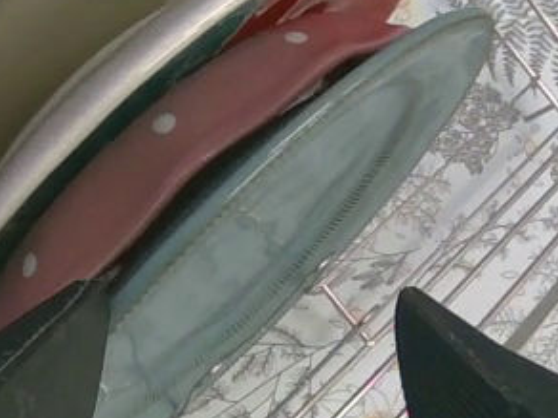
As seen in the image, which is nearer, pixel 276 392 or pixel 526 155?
pixel 276 392

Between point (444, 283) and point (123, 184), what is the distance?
28.4 cm

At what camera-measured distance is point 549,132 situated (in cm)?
47.7

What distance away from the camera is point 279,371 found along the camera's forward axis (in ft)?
1.249

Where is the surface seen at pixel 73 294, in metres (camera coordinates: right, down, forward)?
(-0.037, 0.015, 0.133)

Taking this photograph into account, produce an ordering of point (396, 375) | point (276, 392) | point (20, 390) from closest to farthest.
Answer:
point (20, 390)
point (276, 392)
point (396, 375)

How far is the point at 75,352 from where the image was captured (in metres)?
0.123

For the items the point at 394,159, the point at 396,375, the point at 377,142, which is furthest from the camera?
the point at 396,375

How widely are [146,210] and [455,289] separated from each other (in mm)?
287

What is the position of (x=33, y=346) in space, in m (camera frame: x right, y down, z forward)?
(-0.035, 0.020, 0.105)

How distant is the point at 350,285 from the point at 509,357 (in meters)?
0.304

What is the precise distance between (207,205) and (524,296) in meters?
0.341

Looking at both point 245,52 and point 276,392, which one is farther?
point 276,392

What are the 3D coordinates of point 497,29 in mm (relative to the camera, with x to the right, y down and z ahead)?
(138, -113, 477)

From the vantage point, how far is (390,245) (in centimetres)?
41.8

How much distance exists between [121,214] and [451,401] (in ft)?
0.327

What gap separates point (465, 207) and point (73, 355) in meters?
0.351

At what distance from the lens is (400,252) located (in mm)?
420

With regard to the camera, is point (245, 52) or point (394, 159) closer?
point (245, 52)

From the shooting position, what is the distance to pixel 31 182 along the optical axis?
149mm

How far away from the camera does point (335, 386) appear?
0.391 metres

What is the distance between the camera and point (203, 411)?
362 millimetres

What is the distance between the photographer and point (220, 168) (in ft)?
0.597
